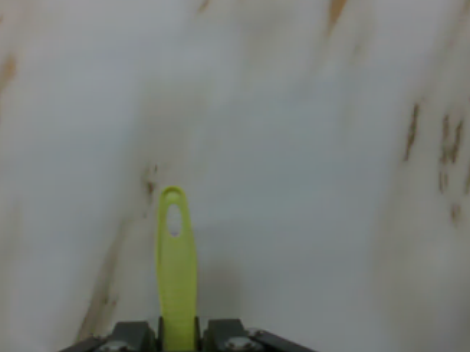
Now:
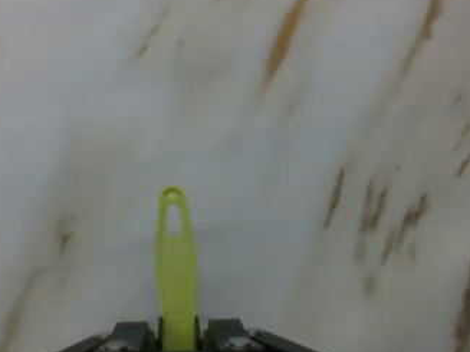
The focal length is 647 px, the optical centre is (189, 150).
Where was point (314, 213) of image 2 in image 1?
[391, 149]
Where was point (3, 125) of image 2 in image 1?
[77, 86]
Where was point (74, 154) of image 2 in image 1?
[148, 109]
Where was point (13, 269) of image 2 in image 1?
[99, 224]
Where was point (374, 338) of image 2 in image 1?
[465, 268]
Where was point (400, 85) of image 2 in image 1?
[463, 19]
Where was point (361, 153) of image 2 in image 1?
[432, 87]
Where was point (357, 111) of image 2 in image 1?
[424, 47]
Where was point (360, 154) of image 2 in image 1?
[431, 88]
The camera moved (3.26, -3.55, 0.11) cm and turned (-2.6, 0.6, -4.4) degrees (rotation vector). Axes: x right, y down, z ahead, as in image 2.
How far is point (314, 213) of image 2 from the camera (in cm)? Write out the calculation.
Match in image 1: (391, 149)
Lens distortion: small
Corrected for the turn = (391, 149) rotated by (2.6, -0.6, 4.4) degrees = (384, 135)
Parallax in y = 135 - 213 = -78 px
Pixels from centre = 135 - 150 = -15 px
Depth = (focal length * move down - pixels from centre * move ahead) / parallax = (647 * (-3.55) - (-15) * 0.11) / (-78) = (-2296.85 - (-1.65)) / (-78) = -2295.2 / (-78) = 29.4 cm
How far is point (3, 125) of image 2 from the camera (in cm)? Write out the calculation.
Match in image 1: (77, 86)
Lens distortion: small
Corrected for the turn = (77, 86) rotated by (2.6, -0.6, 4.4) degrees = (76, 47)
Parallax in y = 47 - 125 = -78 px
Pixels from centre = 47 - 150 = -103 px
Depth = (focal length * move down - pixels from centre * move ahead) / parallax = (647 * (-3.55) - (-103) * 0.11) / (-78) = (-2296.85 - (-11.33)) / (-78) = -2285.52 / (-78) = 29.3 cm
